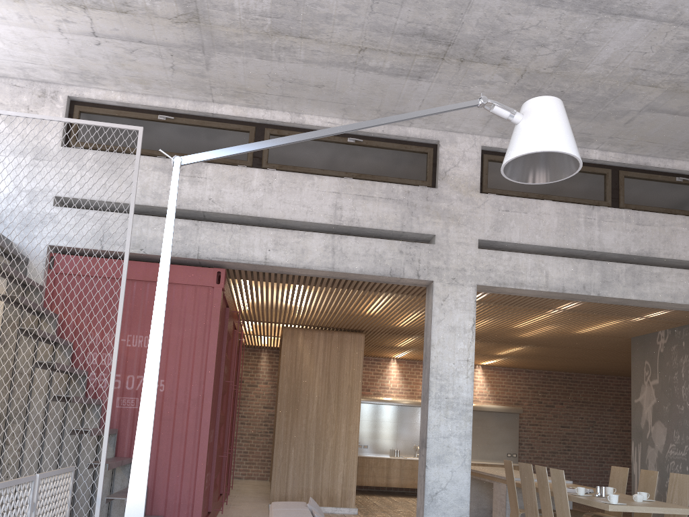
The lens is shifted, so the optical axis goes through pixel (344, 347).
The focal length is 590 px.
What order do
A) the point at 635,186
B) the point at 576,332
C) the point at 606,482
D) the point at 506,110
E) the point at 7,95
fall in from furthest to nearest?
the point at 606,482 → the point at 576,332 → the point at 635,186 → the point at 7,95 → the point at 506,110

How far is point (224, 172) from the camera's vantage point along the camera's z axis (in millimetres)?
6767

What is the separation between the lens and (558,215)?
284 inches

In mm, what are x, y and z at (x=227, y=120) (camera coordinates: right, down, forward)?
(-1381, -2664, 6941)

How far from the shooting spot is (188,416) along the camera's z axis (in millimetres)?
6499

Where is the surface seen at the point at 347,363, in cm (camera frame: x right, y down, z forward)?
(5, 30, 1063)

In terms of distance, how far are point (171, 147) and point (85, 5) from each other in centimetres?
172

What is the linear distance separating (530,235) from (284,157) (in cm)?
310

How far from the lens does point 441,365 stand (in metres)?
6.80

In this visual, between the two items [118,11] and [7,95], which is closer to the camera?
[118,11]

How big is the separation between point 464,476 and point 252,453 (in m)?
8.30

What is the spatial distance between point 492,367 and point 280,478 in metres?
7.16

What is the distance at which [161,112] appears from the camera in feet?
22.5

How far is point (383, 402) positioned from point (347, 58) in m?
9.19

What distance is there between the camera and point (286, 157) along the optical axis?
22.9 feet

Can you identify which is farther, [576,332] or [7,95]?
[576,332]

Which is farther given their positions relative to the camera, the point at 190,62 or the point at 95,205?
the point at 95,205

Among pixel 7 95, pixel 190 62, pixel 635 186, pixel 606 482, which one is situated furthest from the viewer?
pixel 606 482

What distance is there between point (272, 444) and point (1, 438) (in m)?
8.38

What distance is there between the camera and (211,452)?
285 inches

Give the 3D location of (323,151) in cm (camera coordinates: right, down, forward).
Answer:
(-25, -234, 706)

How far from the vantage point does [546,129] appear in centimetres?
324

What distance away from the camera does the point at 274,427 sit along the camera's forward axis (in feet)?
44.5
